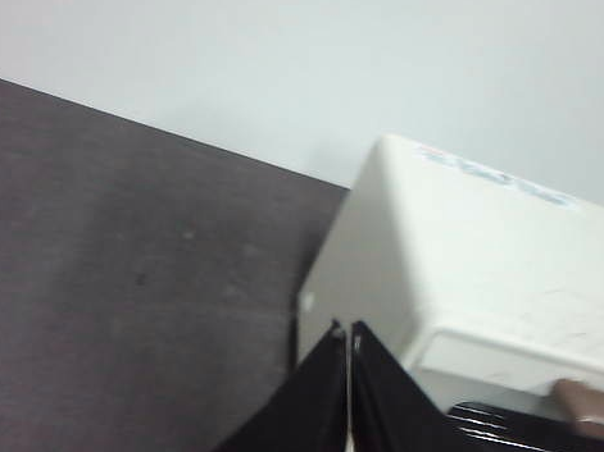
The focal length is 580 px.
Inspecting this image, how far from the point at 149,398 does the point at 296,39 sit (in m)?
0.421

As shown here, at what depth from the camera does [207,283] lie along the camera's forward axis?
0.541m

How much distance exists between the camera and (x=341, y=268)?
1.377 feet

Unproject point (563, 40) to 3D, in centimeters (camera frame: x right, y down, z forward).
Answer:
(30.7, -21.8, 65.6)

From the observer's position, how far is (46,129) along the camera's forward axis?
648mm

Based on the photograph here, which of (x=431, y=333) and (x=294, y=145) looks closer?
(x=431, y=333)

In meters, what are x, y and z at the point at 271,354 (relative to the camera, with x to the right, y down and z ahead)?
(-0.025, 0.107, 0.498)

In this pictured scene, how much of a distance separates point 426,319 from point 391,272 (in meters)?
0.054

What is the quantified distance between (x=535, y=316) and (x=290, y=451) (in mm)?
255

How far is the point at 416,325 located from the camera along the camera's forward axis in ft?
0.911

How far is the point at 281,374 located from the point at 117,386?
127mm

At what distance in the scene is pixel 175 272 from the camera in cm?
53.8

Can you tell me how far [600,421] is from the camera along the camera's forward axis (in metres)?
0.269

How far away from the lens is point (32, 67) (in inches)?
27.02

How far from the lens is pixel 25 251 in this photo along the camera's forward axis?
0.496 m

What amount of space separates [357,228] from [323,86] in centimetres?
33.3

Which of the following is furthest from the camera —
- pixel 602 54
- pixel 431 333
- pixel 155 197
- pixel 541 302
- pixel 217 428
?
pixel 602 54

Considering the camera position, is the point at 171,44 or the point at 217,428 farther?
the point at 171,44

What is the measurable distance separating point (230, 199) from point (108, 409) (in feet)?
0.983

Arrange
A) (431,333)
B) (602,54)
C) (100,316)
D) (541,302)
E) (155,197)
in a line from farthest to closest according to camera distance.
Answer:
(602,54) → (155,197) → (100,316) → (541,302) → (431,333)

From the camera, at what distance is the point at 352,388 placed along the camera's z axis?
3.97 inches

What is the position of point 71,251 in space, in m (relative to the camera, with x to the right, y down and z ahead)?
(-0.194, 0.021, 0.514)

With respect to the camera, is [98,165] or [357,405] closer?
[357,405]
